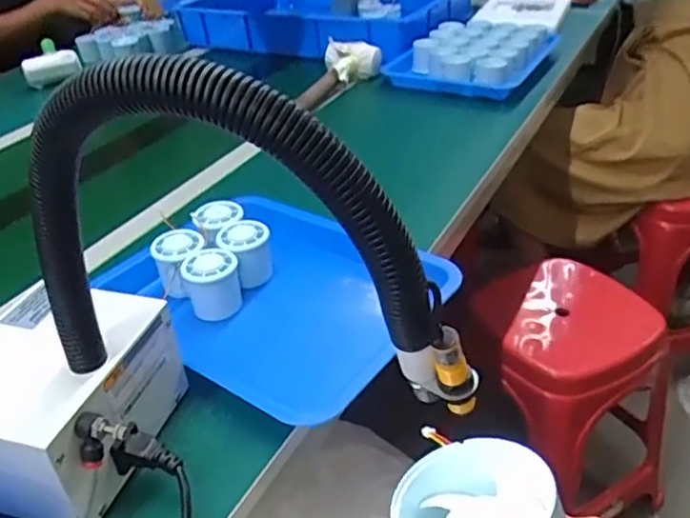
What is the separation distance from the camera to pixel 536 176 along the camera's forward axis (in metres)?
1.37

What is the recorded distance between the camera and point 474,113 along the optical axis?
1159 millimetres

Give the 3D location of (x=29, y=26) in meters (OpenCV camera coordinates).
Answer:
(-0.800, -0.590, 1.626)

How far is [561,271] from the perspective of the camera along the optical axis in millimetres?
1142

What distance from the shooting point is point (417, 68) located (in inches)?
45.63

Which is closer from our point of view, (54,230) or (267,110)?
(267,110)

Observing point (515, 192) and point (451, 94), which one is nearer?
point (451, 94)

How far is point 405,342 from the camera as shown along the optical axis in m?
0.37

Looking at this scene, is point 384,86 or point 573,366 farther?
point 384,86

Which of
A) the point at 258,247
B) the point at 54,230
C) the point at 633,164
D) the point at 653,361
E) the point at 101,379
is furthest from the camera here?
the point at 633,164

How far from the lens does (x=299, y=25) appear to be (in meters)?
1.34

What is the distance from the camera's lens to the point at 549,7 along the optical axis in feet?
4.93

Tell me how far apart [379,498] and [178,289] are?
0.30 meters

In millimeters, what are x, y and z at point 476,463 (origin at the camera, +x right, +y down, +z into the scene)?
(45, 70, 219)

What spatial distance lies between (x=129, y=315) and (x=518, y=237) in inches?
44.79

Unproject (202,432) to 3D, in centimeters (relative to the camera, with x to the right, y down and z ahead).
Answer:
(-12.2, 14.9, 55.2)

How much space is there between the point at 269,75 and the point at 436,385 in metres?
1.24

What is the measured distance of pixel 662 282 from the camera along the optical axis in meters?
1.33

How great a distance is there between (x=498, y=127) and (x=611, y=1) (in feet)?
1.97

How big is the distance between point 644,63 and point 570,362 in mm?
688

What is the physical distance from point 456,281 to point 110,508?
369mm

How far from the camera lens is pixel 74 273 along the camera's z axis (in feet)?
1.43

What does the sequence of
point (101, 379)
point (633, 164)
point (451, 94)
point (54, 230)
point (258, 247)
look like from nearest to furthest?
point (54, 230)
point (101, 379)
point (258, 247)
point (451, 94)
point (633, 164)
